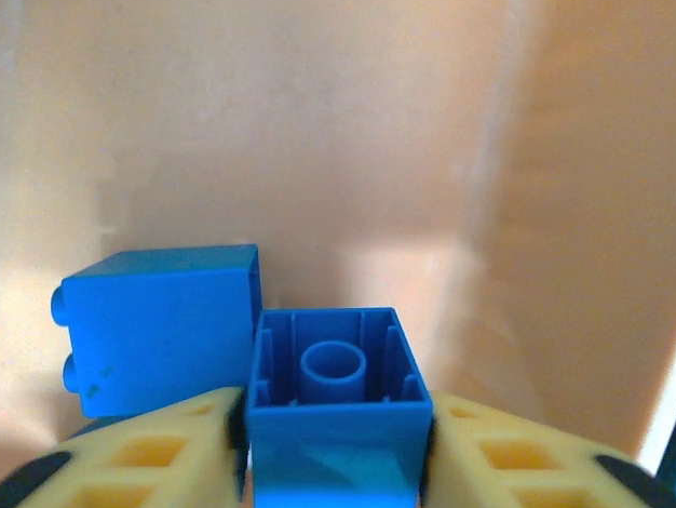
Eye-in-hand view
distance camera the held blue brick 7.3 cm.
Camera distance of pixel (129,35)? 10.5 cm.
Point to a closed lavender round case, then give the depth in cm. I'd need a view that shows the closed lavender round case, and this one doesn't.
